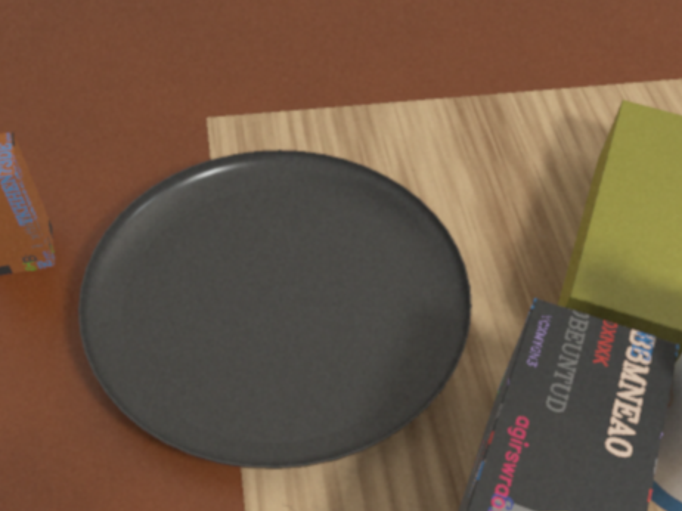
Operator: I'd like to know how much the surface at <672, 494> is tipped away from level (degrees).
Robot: 89°.
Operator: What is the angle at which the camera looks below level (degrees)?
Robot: 51°.
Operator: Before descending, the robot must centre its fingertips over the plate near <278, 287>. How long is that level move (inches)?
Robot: 8 in.
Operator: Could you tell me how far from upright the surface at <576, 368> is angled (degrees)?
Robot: 90°.
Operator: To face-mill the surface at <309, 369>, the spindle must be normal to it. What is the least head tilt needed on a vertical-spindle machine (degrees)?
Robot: 0°.
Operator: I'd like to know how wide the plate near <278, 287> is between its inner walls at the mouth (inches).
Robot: 8 in.
